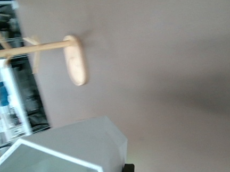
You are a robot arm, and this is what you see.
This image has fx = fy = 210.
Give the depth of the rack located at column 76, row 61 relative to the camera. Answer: 37in
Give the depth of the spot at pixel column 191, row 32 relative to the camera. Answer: 17in
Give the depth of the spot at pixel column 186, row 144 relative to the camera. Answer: 21in
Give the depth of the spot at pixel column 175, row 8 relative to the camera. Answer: 18in
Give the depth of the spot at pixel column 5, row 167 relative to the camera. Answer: 6in
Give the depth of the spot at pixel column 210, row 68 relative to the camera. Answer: 17in
